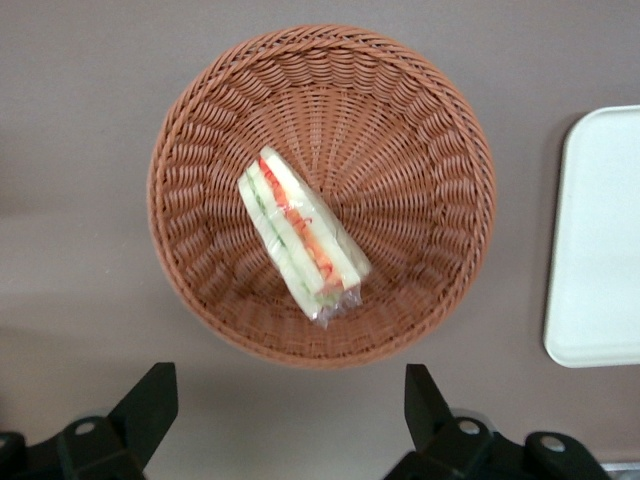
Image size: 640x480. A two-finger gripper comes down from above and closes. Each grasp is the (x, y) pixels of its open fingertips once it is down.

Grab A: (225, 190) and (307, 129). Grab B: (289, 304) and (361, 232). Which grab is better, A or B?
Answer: B

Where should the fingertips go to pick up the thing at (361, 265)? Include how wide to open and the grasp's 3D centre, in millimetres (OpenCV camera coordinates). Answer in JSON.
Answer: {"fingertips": [[273, 280], [343, 220]], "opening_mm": 71, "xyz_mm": [-11, 5, 291]}

